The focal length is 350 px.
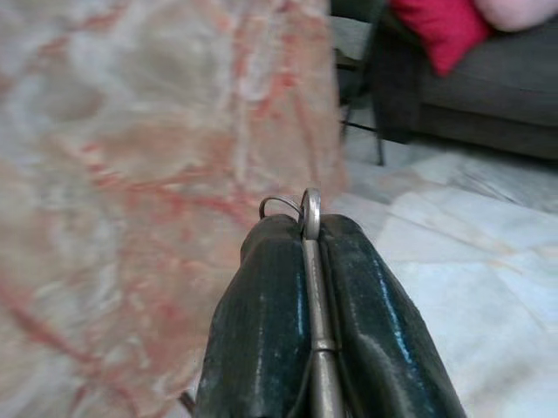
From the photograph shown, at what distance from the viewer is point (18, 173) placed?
344mm

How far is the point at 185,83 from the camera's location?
48.0 cm

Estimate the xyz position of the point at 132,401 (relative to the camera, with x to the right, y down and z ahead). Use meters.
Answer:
(-0.224, 0.302, 0.536)

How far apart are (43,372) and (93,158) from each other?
0.841ft

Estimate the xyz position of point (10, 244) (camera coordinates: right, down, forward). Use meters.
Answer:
(-0.269, 0.042, 0.353)

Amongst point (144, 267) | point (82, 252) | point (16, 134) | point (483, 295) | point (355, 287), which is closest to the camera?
point (355, 287)

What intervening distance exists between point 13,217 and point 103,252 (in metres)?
0.110

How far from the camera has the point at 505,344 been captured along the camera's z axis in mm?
836

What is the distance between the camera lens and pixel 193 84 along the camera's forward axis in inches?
19.42

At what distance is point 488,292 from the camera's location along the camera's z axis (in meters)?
0.943

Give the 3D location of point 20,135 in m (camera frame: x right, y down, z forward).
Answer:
(-0.248, -0.064, 0.338)

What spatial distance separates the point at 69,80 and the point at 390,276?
40.3 centimetres

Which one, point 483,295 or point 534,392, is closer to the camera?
point 534,392

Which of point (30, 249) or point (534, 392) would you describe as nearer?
point (30, 249)

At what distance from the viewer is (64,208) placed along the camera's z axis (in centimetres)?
38.8

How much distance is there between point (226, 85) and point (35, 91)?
0.266 metres

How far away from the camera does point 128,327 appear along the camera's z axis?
19.60 inches

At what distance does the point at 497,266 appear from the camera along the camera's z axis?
100.3 cm

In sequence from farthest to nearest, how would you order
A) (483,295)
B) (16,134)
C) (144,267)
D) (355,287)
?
(483,295) > (144,267) > (16,134) > (355,287)

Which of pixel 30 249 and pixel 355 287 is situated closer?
pixel 355 287

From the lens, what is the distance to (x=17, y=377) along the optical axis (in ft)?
1.277

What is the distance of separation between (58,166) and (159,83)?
0.158 metres

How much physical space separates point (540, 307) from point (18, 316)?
3.521 ft
